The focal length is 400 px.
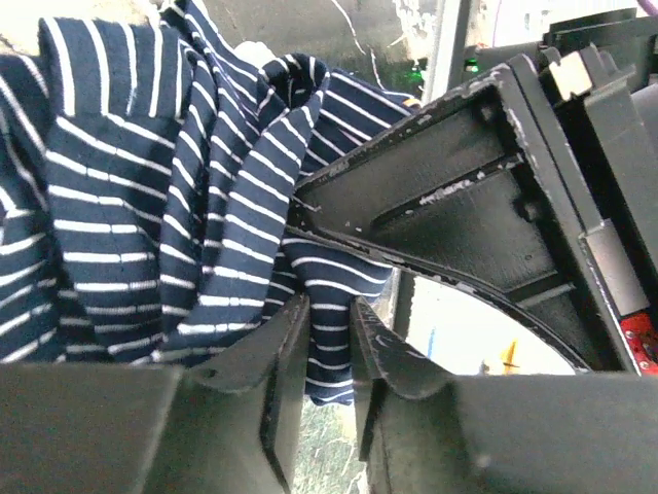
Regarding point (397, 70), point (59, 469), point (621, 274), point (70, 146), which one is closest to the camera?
point (59, 469)

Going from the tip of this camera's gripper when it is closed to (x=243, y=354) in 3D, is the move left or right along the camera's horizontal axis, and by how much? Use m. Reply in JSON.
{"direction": "left", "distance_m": 0.017}

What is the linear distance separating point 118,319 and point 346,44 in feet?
0.53

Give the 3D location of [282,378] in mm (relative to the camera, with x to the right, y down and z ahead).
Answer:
(-9, 24, 75)

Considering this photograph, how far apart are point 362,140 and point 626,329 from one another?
0.325ft

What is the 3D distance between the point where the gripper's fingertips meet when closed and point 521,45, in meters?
0.32

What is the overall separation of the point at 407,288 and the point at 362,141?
199 mm

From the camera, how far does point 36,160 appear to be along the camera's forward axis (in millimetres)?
86

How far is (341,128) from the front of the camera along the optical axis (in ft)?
0.45

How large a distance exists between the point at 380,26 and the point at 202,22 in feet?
0.45

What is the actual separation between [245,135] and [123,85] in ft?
0.12

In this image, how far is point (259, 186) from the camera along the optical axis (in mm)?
115

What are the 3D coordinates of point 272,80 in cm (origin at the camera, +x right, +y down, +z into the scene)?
(-2.0, -6.0, 14.0)

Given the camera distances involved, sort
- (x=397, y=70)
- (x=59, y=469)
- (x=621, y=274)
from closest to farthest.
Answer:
(x=59, y=469)
(x=621, y=274)
(x=397, y=70)

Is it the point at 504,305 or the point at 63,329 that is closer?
the point at 63,329

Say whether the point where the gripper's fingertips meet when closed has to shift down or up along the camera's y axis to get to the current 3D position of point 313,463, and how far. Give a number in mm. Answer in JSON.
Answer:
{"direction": "down", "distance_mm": 90}

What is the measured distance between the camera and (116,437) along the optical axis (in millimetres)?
30

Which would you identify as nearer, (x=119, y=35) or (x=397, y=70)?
(x=119, y=35)

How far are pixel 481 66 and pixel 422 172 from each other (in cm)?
28.0

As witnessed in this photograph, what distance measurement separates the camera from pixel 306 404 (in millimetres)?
194

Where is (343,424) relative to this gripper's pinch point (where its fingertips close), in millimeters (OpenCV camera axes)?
(10, 82, 83)

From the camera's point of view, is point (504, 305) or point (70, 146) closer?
point (70, 146)

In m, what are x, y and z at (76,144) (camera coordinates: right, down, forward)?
(-0.057, -0.024, 0.090)

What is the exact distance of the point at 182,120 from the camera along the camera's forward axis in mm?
112

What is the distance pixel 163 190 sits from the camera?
0.11m

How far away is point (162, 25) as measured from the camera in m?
0.11

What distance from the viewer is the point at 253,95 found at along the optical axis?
0.14 m
